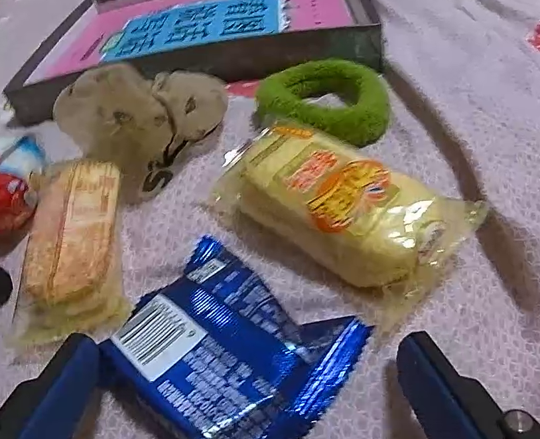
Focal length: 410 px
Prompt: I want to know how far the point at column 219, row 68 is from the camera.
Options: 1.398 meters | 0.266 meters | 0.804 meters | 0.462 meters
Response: 0.266 meters

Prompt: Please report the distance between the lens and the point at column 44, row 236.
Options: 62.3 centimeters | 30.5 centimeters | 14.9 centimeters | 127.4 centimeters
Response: 14.9 centimeters

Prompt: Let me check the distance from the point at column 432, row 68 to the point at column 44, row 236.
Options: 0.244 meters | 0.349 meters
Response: 0.244 meters

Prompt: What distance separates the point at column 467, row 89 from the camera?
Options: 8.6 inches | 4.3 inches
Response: 8.6 inches

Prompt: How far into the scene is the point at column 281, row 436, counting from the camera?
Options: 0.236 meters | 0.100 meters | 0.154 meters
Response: 0.100 meters

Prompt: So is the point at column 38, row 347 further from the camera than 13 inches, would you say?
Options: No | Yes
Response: No

